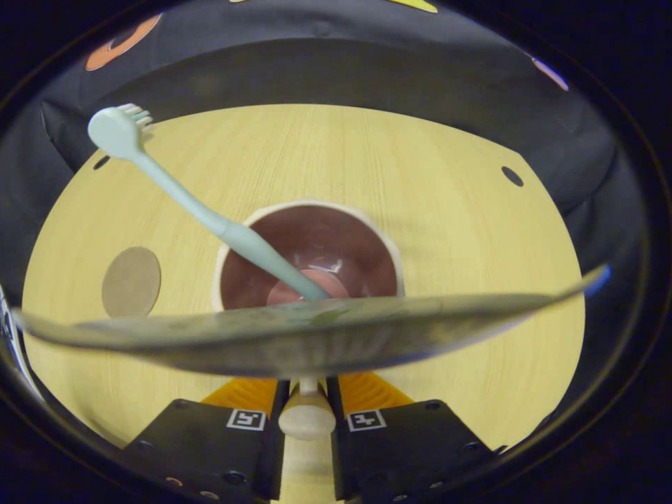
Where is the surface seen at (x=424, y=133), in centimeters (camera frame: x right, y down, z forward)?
(15.4, -22.3, 30.3)

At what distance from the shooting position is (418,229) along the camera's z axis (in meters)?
0.216

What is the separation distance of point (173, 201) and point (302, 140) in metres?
0.184

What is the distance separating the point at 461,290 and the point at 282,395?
0.617ft

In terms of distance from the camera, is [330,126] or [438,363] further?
[330,126]

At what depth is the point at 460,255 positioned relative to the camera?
210mm

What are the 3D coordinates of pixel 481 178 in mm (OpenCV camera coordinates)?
(228, -128, 272)

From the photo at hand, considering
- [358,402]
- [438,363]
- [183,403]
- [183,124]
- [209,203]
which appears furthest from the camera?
[183,124]

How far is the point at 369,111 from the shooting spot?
1.044 ft

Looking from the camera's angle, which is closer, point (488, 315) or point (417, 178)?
point (488, 315)

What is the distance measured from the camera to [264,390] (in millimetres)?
86

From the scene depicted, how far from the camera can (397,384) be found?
0.152 m

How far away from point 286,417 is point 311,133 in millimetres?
332

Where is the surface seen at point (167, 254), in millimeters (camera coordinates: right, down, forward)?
(-162, 1, 173)

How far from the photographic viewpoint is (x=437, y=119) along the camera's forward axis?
0.332 metres

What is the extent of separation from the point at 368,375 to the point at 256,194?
0.675ft

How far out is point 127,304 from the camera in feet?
0.470

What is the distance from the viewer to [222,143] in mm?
247

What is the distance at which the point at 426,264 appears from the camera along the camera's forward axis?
0.201m

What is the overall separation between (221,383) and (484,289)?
268 millimetres

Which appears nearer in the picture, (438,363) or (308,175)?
(438,363)

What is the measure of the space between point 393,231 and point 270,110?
0.312 metres

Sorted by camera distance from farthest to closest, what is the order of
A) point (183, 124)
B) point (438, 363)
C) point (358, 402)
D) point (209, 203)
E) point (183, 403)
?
point (183, 124)
point (209, 203)
point (438, 363)
point (358, 402)
point (183, 403)
